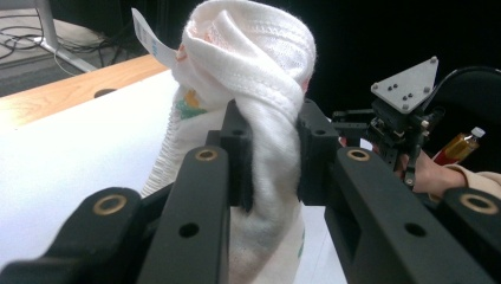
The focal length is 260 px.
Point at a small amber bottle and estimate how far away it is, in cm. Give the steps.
Pixel: (457, 144)
Opposite edges: (452, 139), (467, 155)
Apparent size = sqrt((467 - 452)**2 + (155 - 139)**2) = 22 px
True size ~ 7.2 cm
Distance = focal length * true size / apparent size = 260 * 7.2 / 22 = 85.1 cm
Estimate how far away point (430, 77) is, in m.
0.270
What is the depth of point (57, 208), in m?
0.257
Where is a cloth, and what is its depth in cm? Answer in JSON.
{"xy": [260, 99], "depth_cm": 9.4}
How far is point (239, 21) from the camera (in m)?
0.105
